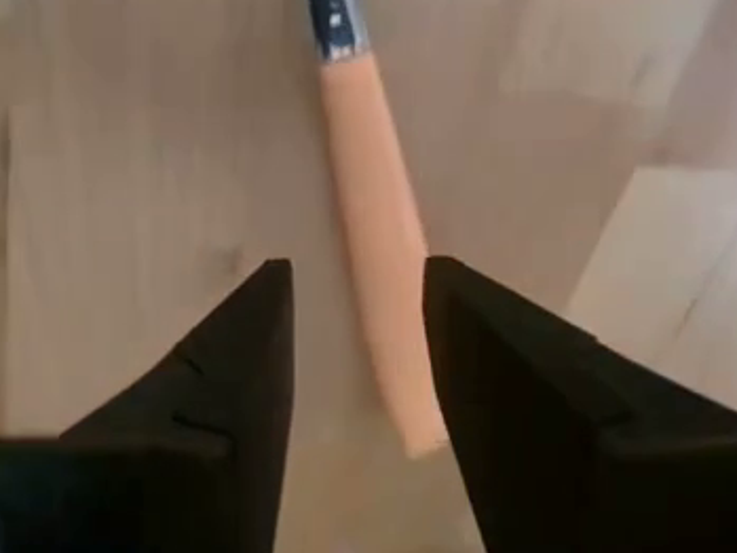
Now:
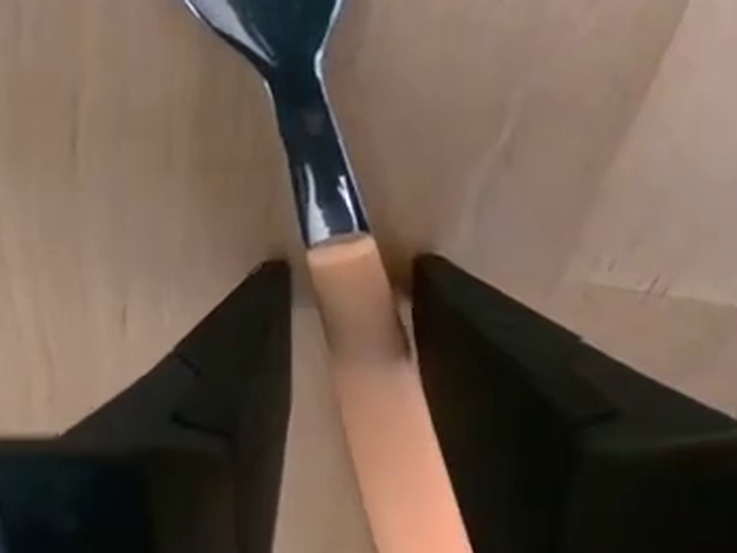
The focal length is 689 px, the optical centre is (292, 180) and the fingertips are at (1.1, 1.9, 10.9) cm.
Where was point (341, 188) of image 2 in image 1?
[350, 10]
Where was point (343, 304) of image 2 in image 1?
[348, 120]
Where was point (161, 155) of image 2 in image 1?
[196, 2]
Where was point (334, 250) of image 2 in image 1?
[343, 67]
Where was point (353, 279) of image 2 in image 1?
[357, 96]
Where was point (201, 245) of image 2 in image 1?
[226, 89]
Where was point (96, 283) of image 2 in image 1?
[137, 132]
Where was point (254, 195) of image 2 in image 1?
[272, 38]
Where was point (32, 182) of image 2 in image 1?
[86, 30]
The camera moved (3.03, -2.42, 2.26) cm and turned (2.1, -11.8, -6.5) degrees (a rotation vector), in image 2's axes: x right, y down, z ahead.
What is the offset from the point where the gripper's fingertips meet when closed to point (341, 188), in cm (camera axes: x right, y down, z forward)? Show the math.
In image 1: (350, 10)
Lens distortion: small
With the camera's turn undone = (350, 10) rotated by (-2.1, 11.8, 6.5) degrees = (515, 46)
Shift in x = 515 - 341 = 174 px
Pixels from centre = 515 - 292 = 223 px
Depth = (focal length · move right - pixels from centre · move ahead) / shift = (689 · 3.03 - 223 · 2.26) / 174 = (2087.67 - 503.98) / 174 = 1583.69 / 174 = 9.1 cm
Right of the camera = (x - centre x) · depth / focal length = (341 - 292) · 9.1 / 689 = 0.6 cm
Down from the camera = (y - centre y) · depth / focal length = (188 - 180) · 9.1 / 689 = 0.1 cm
Offset = (right, down, depth) - fingertips = (0.6, 0.1, 9.1) - (1.1, 1.9, 10.9) = (-0.5, -1.8, -1.8) cm
Between the fingers? no
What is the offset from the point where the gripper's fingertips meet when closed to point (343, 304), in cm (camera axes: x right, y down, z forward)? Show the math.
In image 1: (348, 120)
Lens distortion: small
With the camera's turn undone = (348, 120) rotated by (-2.1, 11.8, 6.5) degrees = (500, 159)
Shift in x = 500 - 343 = 157 px
Pixels from centre = 500 - 292 = 208 px
Depth = (focal length · move right - pixels from centre · move ahead) / shift = (689 · 3.03 - 208 · 2.26) / 157 = (2087.67 - 470.08) / 157 = 1617.59 / 157 = 10.3 cm
Right of the camera = (x - centre x) · depth / focal length = (343 - 292) · 10.3 / 689 = 0.8 cm
Down from the camera = (y - centre y) · depth / focal length = (304 - 180) · 10.3 / 689 = 1.9 cm
Offset = (right, down, depth) - fingertips = (0.8, 1.9, 10.3) - (1.1, 1.9, 10.9) = (-0.3, 0.0, -0.6) cm
Between the fingers? yes
